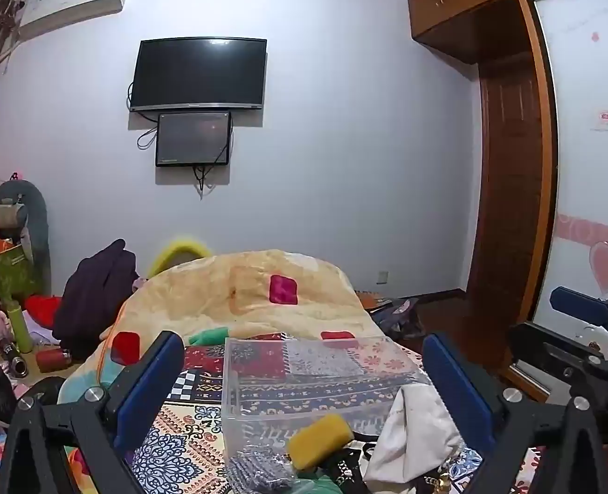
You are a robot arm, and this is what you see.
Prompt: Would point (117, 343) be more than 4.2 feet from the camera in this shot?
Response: Nope

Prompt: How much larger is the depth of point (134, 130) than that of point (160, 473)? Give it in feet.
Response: Around 3.5 feet, I think.

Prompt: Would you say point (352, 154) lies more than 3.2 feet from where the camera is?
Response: Yep

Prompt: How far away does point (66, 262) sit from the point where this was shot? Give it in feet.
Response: Point (66, 262) sits about 4.2 feet away.

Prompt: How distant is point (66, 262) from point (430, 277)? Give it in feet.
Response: Roughly 8.5 feet.

